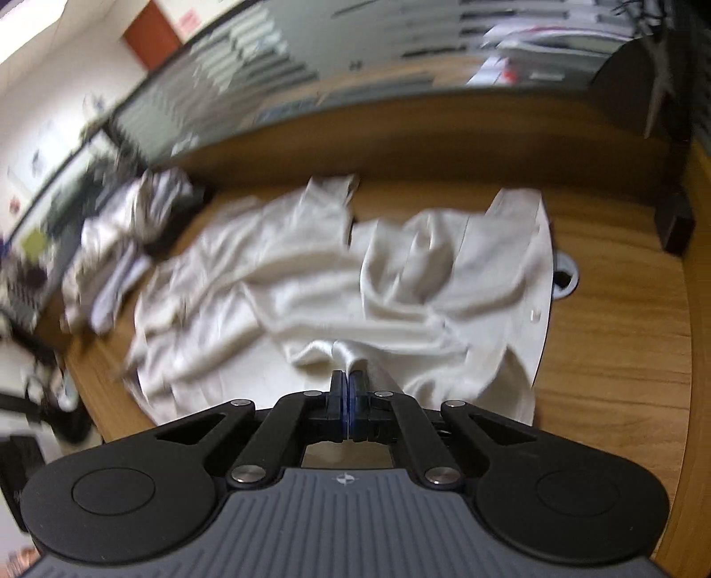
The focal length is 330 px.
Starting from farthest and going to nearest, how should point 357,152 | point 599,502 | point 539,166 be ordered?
point 357,152 > point 539,166 > point 599,502

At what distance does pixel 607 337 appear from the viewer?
22.2 centimetres

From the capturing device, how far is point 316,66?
0.34 m

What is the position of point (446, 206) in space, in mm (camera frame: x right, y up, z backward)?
(109, 117, -375)

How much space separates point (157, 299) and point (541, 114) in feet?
2.14

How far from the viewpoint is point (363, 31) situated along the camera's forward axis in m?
0.28

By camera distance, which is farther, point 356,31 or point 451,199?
point 451,199

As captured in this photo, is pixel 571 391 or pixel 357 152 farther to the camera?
pixel 357 152

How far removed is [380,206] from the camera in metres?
0.42

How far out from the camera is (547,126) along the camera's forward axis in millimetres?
271

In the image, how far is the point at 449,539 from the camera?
40 millimetres

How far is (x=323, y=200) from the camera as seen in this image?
452 millimetres

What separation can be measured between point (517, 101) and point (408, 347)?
277 millimetres

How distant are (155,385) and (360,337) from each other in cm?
32.5

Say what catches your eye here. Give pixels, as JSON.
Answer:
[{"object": "round cable grommet", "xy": [565, 276]}, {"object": "black box", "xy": [676, 222]}, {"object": "cream garment", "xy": [356, 276]}]

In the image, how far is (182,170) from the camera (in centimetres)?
65.0

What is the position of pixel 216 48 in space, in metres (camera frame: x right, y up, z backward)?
(-0.215, 0.390, -0.358)

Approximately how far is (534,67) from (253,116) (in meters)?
0.41
